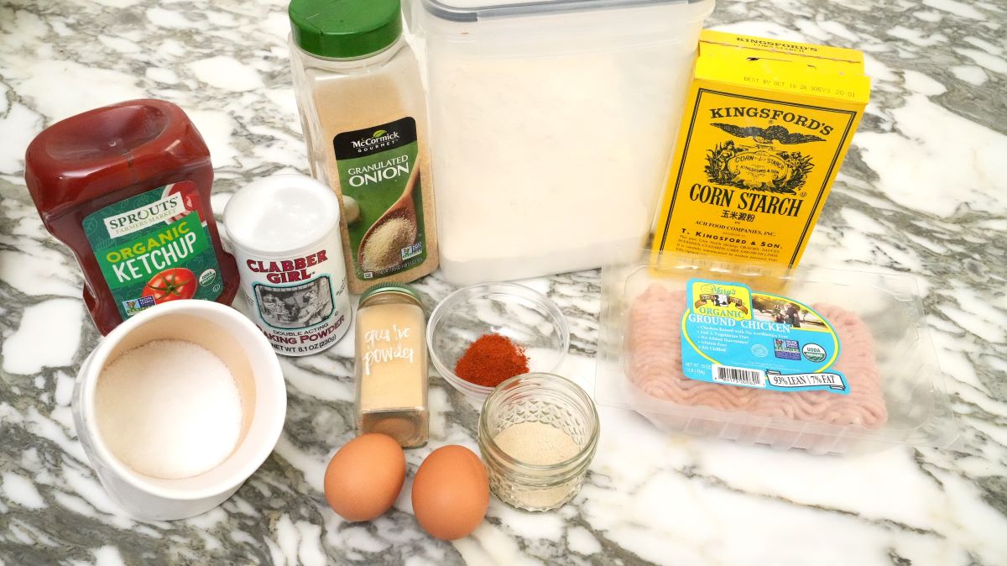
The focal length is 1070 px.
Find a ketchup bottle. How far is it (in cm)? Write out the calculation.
Pixel: (131, 207)
Opposite edges: (79, 114), (183, 297)
Size in the image = √((183 - 79)² + (297 - 114)²) = 210 px
True size ≈ 12.1 cm
Depth = focal length · true size / size in the image = 1070 · 12.1 / 210 = 61.7 cm
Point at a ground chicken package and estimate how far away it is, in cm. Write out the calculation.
Pixel: (771, 354)
Opposite edges: (602, 327), (941, 382)
Size in the image = √((941 - 602)² + (382 - 327)²) = 343 px
True size ≈ 20.9 cm
Depth = focal length · true size / size in the image = 1070 · 20.9 / 343 = 65.2 cm
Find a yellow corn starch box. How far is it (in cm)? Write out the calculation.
Pixel: (759, 147)
Opposite edges: (701, 254), (811, 46)
Size in the image = √((811 - 701)² + (254 - 46)²) = 235 px
True size ≈ 14.4 cm
Depth = focal length · true size / size in the image = 1070 · 14.4 / 235 = 65.6 cm
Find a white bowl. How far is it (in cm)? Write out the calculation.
Pixel: (251, 390)
Opposite edges: (132, 514), (238, 312)
Size in the image = √((238 - 132)² + (514 - 312)²) = 228 px
True size ≈ 12.4 cm
Depth = focal length · true size / size in the image = 1070 · 12.4 / 228 = 58.2 cm
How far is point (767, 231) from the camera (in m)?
0.705
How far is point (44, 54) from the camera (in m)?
0.876
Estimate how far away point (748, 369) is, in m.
0.637
